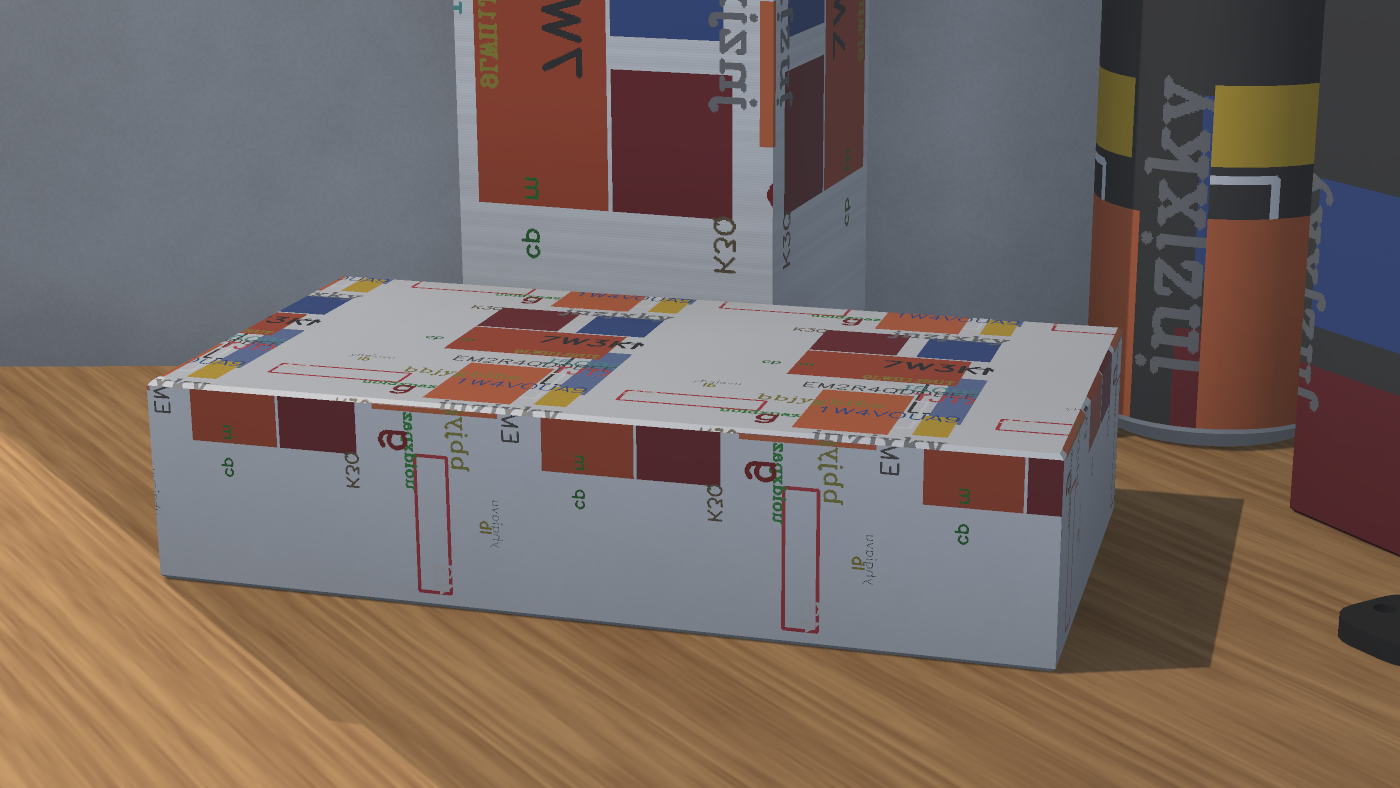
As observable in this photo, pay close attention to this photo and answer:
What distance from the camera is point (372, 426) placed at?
1.328 feet

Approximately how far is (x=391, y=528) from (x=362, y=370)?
31mm

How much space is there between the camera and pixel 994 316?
1.824ft

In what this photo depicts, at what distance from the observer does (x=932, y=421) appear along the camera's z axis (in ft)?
1.277

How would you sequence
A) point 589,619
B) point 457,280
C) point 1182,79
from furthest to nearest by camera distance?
point 457,280 → point 1182,79 → point 589,619

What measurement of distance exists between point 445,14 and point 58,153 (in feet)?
0.318

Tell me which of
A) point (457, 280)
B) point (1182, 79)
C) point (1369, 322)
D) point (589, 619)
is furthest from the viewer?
point (457, 280)

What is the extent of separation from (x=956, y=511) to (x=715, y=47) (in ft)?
0.401

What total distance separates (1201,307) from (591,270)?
0.126 metres

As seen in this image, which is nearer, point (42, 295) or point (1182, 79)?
point (1182, 79)

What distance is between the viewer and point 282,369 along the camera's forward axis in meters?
0.422

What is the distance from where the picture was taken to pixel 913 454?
0.378 m

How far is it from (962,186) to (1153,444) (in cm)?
8.4

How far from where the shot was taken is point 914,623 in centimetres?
38.7

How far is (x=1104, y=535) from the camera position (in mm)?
445

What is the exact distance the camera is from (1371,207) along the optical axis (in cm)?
42.6

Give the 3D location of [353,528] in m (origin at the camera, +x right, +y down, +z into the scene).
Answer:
(-0.061, 0.024, 0.411)

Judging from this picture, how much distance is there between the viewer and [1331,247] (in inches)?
17.21

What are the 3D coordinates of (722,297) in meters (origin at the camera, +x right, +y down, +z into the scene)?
(0.005, -0.019, 0.470)

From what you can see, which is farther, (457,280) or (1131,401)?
(457,280)

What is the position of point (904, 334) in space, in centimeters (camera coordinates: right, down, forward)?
(3.9, -1.1, 44.3)
